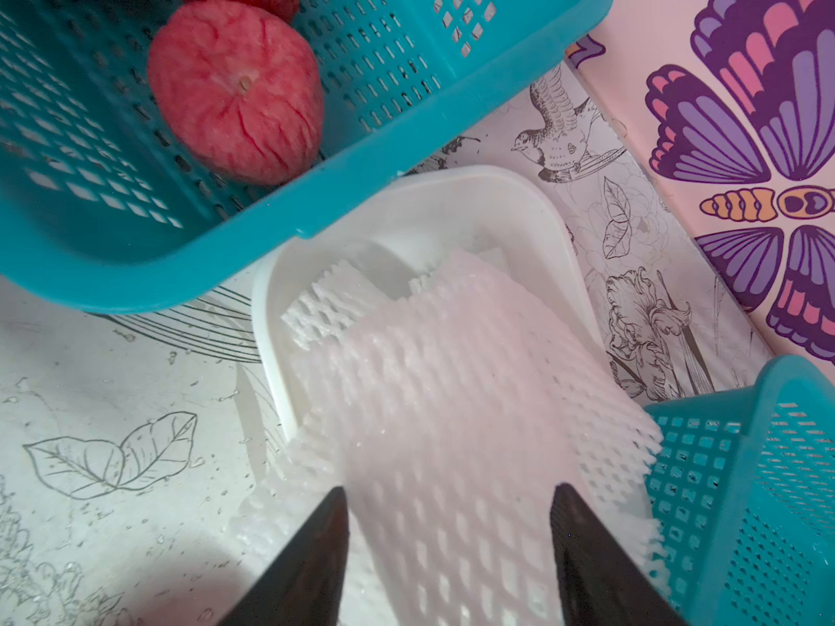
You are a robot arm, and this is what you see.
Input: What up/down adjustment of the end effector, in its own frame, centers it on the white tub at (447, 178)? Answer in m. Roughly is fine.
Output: Up by 0.06 m.
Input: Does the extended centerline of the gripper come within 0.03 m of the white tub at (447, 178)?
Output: Nope.
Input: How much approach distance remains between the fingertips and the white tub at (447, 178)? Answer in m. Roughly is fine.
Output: 0.12 m.
